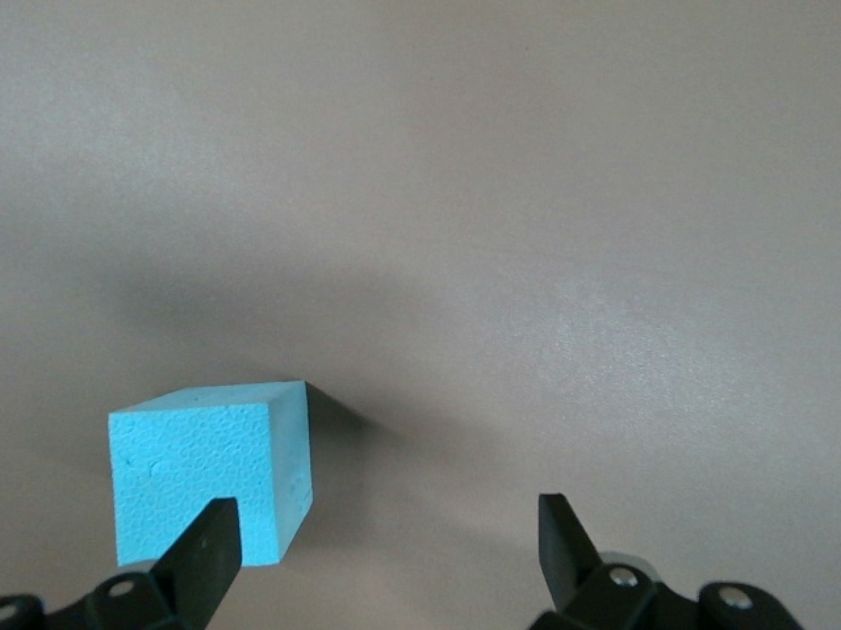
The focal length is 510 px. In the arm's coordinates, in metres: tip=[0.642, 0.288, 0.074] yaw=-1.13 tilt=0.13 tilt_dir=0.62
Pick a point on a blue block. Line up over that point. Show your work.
Blue block: pixel (188, 446)
Spot straight below the gripper: (403, 445)
Gap right in the image ~ -0.074 m
Gap up in the image ~ 0.014 m
Image right, in the arm's axes = (cos(yaw), sin(yaw)) = (cos(-1.13), sin(-1.13)) = (0.427, -0.904)
Image up, in the arm's axes = (-sin(yaw), cos(yaw)) = (0.904, 0.427)
Move = gap right * image right + gap up * image up = -0.074 * (0.427, -0.904) + 0.014 * (0.904, 0.427) = (-0.019, 0.073) m
New position = tip + move = (0.642, 0.288) + (-0.019, 0.073) = (0.623, 0.361) m
Length of the move = sqrt((-0.019)**2 + 0.073**2) = 0.075 m
Already lined up (within 0.02 m)? 0.075 >= 0.02, so no
